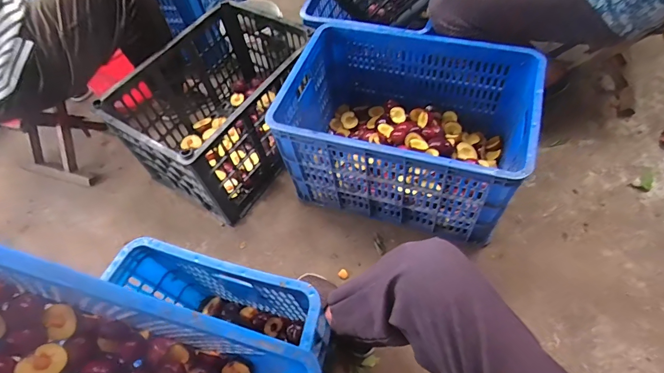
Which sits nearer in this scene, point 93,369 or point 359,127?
point 93,369

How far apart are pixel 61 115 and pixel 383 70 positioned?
0.92 meters

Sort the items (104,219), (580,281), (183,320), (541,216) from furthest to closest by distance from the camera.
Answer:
(104,219), (541,216), (580,281), (183,320)

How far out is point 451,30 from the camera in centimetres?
91.2

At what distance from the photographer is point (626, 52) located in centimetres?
109.8

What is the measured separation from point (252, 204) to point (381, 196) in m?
0.40

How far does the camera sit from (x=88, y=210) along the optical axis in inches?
43.36

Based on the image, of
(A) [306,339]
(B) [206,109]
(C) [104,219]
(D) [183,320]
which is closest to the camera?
(D) [183,320]

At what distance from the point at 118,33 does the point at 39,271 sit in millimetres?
828

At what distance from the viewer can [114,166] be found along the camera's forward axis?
1.24 m

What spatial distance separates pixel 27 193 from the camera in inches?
46.47

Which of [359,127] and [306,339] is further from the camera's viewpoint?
[359,127]

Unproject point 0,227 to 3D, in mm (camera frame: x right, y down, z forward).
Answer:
(-940, 117, 1106)

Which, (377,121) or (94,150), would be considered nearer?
(377,121)

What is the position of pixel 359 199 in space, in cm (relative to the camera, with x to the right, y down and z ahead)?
(7.2, 3.3, 94.3)

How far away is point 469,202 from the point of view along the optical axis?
0.79 metres

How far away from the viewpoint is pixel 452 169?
0.70m

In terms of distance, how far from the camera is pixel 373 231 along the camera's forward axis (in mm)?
966

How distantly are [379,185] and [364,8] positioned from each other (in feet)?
1.98

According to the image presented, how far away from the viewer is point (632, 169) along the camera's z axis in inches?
38.00

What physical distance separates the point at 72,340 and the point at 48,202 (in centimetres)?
74.8

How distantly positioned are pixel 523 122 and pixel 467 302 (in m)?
0.52

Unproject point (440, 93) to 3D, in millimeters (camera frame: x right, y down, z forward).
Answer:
(297, -253, 1017)
